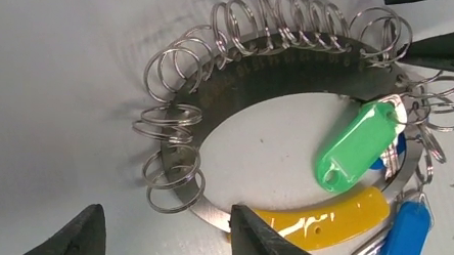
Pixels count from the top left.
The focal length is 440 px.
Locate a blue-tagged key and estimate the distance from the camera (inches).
<403, 245>, 8.2 inches
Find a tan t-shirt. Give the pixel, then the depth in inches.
I can't find the tan t-shirt in this picture.
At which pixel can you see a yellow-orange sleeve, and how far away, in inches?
<324, 222>, 7.6 inches
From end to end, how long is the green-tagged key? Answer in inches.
2.1 inches.
